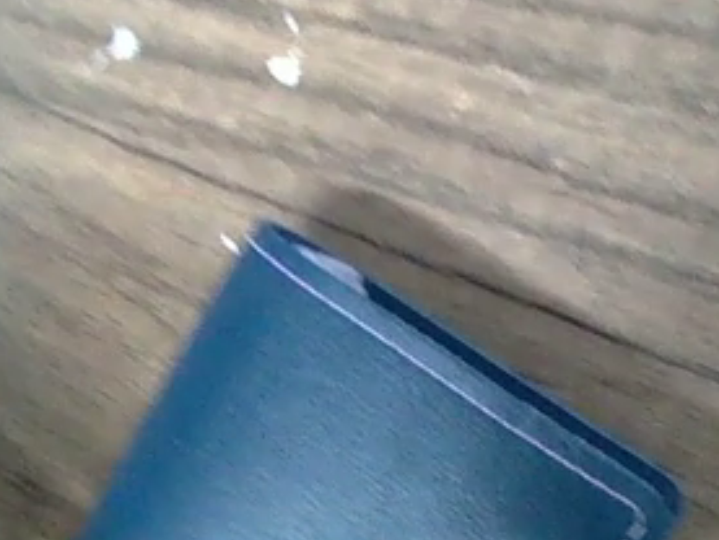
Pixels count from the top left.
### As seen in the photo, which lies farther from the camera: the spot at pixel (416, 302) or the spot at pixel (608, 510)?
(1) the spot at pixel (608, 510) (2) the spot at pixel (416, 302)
(2) the spot at pixel (416, 302)

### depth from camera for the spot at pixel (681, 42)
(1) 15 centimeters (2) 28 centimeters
(1) 15 centimeters

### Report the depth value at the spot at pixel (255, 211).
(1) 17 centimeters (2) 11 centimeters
(1) 17 centimeters

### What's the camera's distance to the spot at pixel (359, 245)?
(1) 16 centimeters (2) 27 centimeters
(1) 16 centimeters

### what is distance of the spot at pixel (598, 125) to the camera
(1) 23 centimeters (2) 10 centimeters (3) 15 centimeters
(3) 15 centimeters

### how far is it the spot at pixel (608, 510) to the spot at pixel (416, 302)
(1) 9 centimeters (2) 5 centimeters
(2) 5 centimeters

